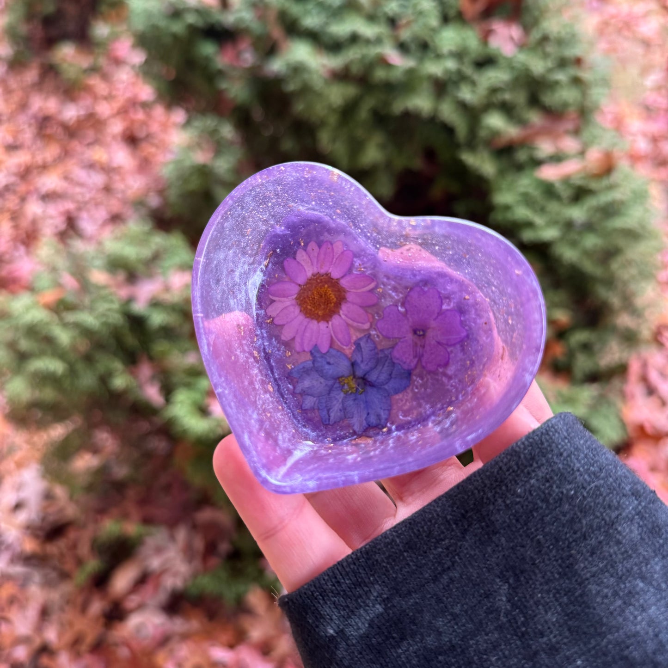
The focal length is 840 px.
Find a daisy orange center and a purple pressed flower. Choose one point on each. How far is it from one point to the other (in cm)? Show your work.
Daisy orange center: pixel (321, 297), depth ≈ 23.6 cm
Purple pressed flower: pixel (351, 385), depth ≈ 23.5 cm
Gap across the image ≈ 2.6 cm
Depth gap = 23.6 − 23.5 = 0.1 cm
Distance = √(gap across the image² + depth gap²) = √(2.6² + 0.1²) = 2.6 cm
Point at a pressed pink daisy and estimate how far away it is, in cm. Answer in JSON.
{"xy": [321, 297], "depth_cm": 23.6}
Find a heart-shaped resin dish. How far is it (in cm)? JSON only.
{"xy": [358, 330], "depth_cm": 23.7}
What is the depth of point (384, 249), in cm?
22.9
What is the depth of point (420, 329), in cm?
23.2
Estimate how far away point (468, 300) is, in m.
0.223
